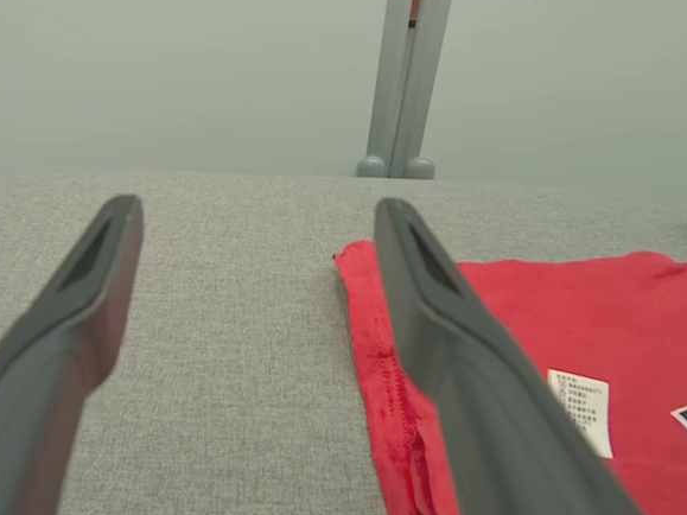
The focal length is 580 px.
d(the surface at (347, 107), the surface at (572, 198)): 0.376 m
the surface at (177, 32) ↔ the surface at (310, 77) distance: 0.183 m
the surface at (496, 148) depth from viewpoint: 0.849 m
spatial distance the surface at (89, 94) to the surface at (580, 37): 0.643 m
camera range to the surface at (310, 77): 0.751 m
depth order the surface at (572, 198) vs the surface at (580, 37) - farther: The surface at (580, 37)
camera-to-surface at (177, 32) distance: 0.686 m
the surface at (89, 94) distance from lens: 0.710 m
